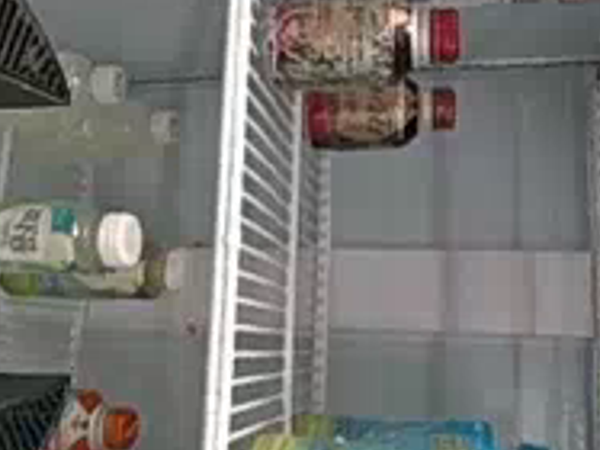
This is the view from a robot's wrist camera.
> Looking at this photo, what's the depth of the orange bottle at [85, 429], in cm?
It's roughly 59.7 centimeters from the lens.
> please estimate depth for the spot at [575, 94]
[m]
0.731 meters, roughly.
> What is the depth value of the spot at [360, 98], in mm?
Looks like 600 millimeters.
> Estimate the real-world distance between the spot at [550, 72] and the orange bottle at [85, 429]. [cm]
approx 57.3 centimeters
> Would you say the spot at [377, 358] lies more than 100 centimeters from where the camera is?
no
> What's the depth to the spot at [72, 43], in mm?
Around 704 millimeters.
